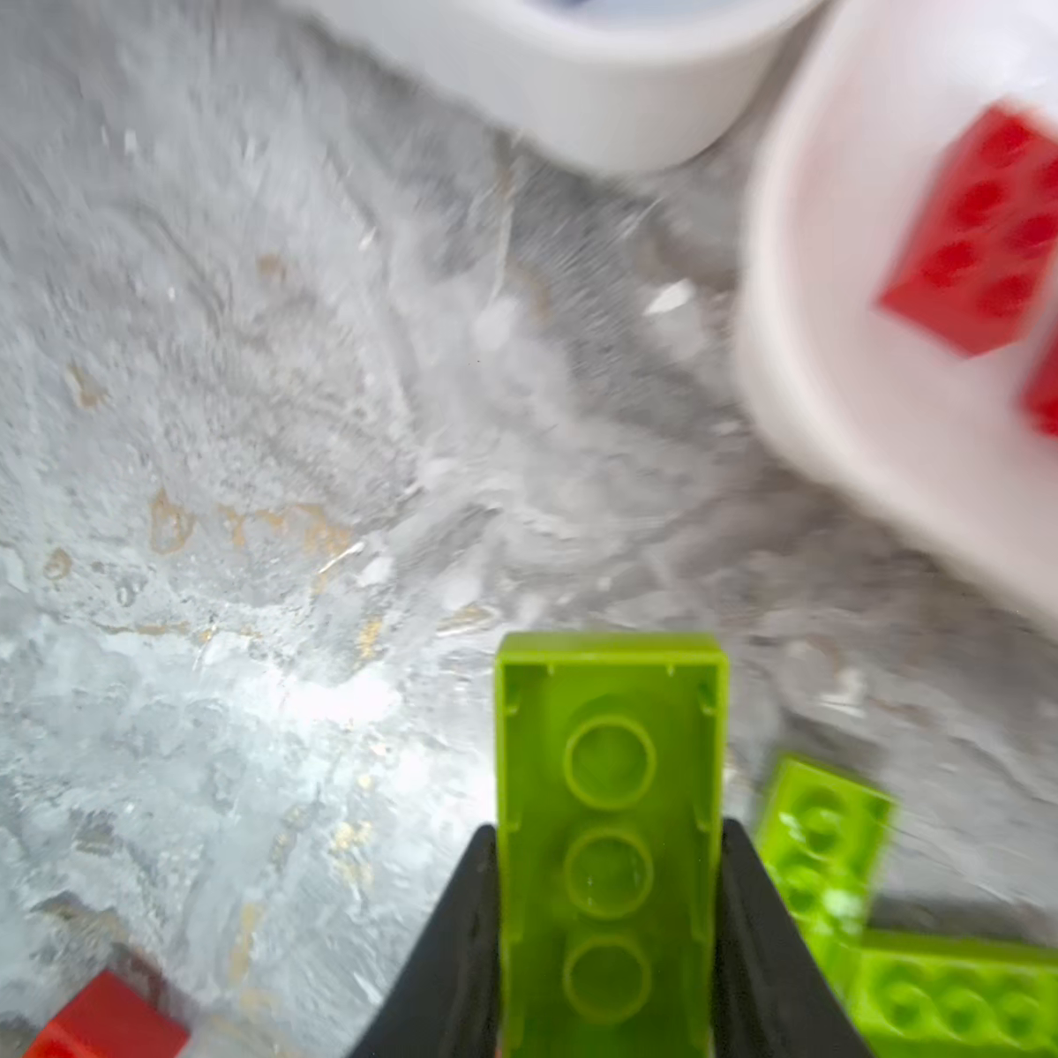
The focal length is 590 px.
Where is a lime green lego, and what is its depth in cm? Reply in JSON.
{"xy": [610, 708], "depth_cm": 7.7}
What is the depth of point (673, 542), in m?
0.169
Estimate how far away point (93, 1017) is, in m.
0.156
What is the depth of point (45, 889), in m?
0.167
